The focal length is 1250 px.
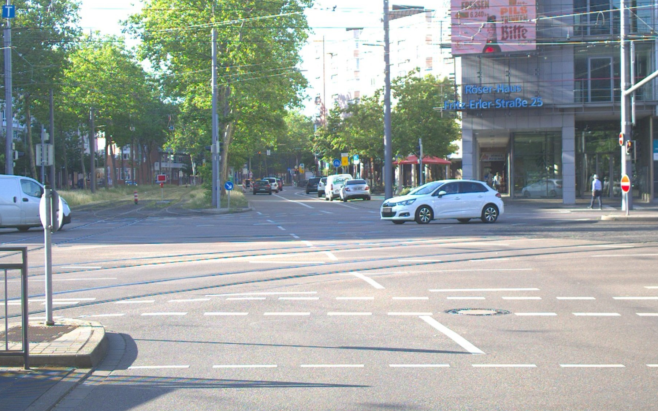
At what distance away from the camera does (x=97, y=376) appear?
32.3 feet

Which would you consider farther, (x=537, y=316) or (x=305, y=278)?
(x=305, y=278)

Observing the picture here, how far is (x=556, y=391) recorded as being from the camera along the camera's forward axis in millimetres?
9219

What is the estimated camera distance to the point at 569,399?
8.79m

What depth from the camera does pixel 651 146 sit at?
6693 cm

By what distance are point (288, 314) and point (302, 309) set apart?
768mm

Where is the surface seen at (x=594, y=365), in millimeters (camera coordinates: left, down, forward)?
(-2240, 1337, 10581)

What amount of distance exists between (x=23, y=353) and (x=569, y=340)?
201 inches

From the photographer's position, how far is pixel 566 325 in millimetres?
13142

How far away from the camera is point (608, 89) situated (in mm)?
61179

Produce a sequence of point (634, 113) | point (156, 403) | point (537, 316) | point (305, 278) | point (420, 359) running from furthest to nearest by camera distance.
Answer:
point (634, 113), point (305, 278), point (537, 316), point (420, 359), point (156, 403)

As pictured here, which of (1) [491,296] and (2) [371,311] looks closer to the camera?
(2) [371,311]

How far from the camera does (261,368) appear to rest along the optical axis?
10.2m

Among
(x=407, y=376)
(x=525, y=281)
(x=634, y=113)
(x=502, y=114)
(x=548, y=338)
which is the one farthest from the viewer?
(x=502, y=114)

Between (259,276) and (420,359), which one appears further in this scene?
(259,276)

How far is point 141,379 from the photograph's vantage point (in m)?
9.73

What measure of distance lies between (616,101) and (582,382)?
5327cm

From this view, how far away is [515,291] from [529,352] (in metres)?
5.74

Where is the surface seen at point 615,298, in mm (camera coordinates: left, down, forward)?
(-3650, 1179, 15971)

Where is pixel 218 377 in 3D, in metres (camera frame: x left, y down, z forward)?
(0.85, 1.32, 9.64)

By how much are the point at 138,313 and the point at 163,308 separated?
54cm

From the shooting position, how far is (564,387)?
9387 mm

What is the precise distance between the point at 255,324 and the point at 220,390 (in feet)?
13.7
